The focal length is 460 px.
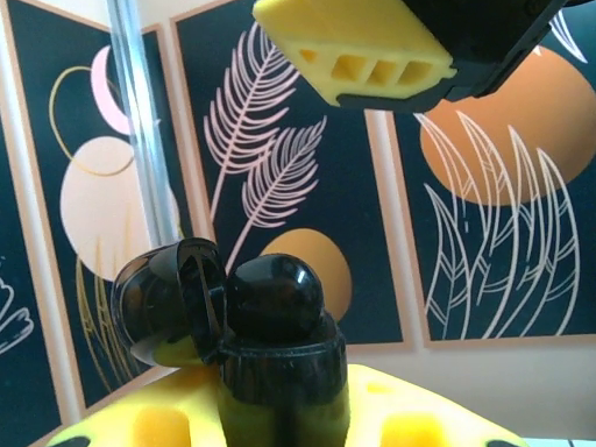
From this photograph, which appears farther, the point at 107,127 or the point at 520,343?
the point at 107,127

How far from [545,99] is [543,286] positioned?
0.856ft

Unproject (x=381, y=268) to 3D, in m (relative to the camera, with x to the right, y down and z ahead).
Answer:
(0.133, 0.072, 0.742)

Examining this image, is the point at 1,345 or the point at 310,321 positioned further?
the point at 1,345

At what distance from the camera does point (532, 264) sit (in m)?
0.664

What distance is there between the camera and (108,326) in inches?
28.68

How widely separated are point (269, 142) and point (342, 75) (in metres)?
0.646

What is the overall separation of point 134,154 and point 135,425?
84.0 centimetres

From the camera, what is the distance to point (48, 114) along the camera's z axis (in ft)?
2.211

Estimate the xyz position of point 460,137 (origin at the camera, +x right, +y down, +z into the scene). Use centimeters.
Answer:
(23.7, -12.5, 67.8)

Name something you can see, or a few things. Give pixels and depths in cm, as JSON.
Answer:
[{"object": "black charging case", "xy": [278, 346], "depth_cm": 6.6}]

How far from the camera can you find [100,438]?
0.203 feet

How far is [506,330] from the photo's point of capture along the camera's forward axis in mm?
686

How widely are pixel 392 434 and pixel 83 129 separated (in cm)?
78.2

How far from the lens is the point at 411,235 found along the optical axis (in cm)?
71.9

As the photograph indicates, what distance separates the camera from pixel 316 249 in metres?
0.777

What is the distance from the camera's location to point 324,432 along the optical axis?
6.4 centimetres

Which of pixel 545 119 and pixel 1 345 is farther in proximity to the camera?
pixel 545 119
